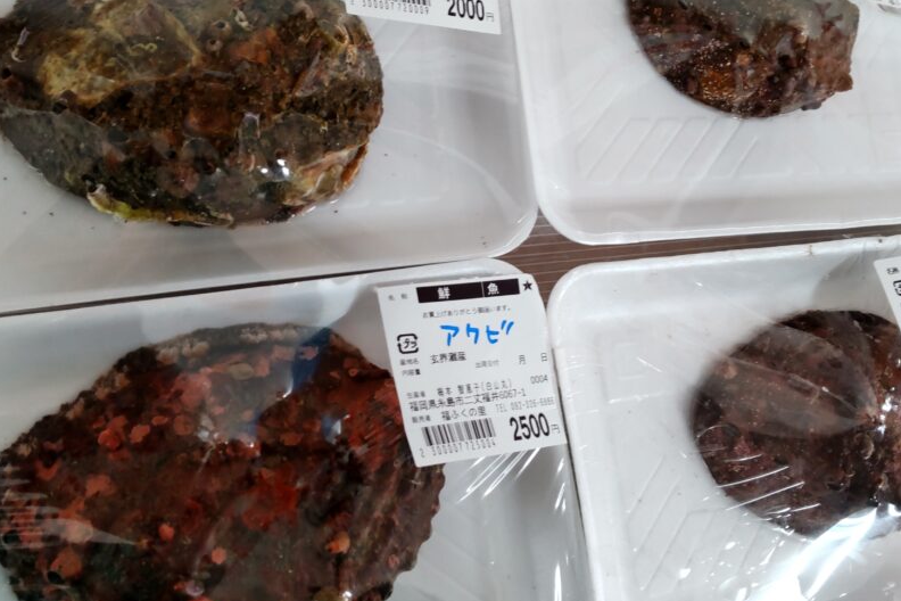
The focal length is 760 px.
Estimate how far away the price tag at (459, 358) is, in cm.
25.5
